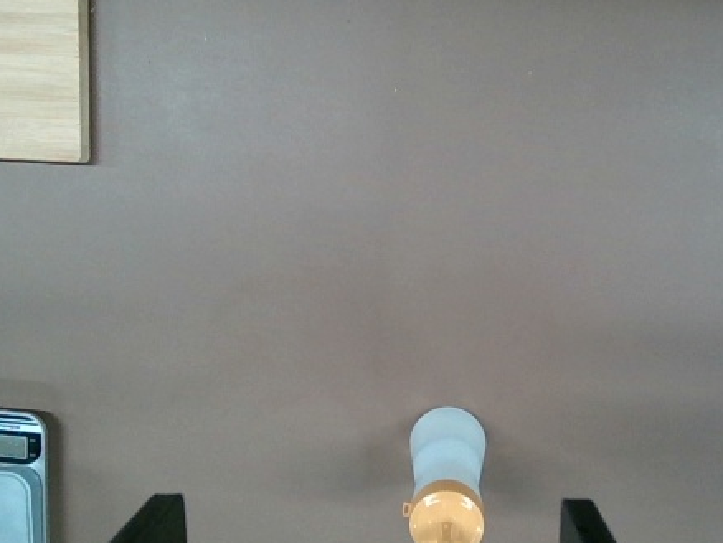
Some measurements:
1. From this vantage point, how far off is the sauce at pixel column 446, row 484? Use centimeters. Tell me briefly.
The camera is separated from the sauce at pixel column 446, row 484 by 45.7 cm.
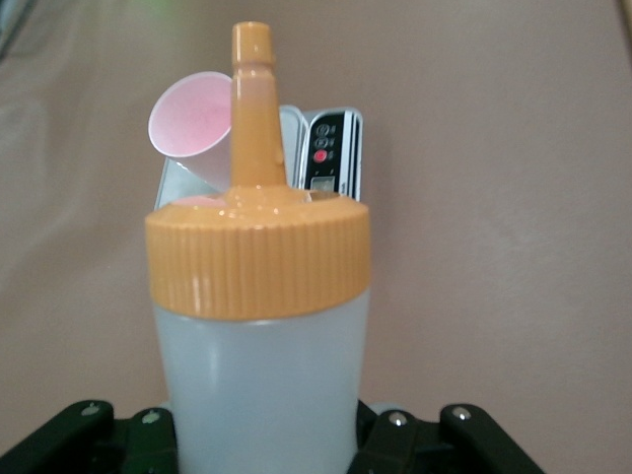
2. From this vantage point, how far off is the point at column 278, row 313? Use centimeters. Tell me briefly.
The camera is separated from the point at column 278, row 313 by 8.3 cm.
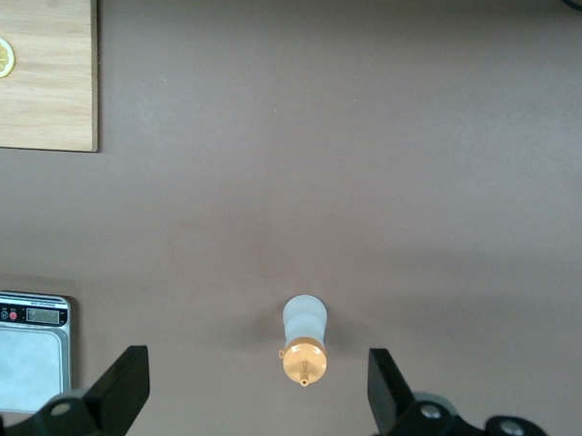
3. From this vantage point, how far off is the bottle at pixel column 304, row 347? Use centimeters. Tell me briefly.
The camera is separated from the bottle at pixel column 304, row 347 by 45.1 cm.
